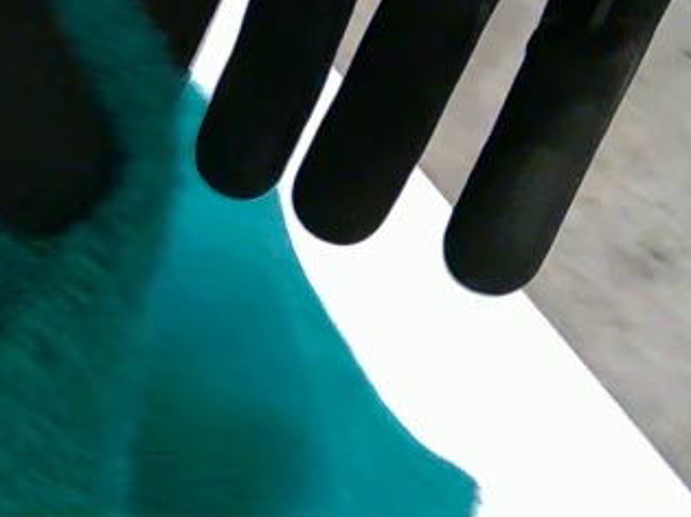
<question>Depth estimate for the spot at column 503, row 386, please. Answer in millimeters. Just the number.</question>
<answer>455</answer>
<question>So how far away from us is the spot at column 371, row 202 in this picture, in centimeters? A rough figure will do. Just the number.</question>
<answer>14</answer>
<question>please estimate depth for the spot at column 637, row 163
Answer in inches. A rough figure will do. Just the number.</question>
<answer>22</answer>
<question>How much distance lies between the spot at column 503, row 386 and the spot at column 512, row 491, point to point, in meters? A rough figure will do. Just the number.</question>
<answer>0.08</answer>
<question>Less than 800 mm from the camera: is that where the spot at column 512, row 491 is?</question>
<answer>yes</answer>
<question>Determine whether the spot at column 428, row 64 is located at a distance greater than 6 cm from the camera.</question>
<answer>yes</answer>
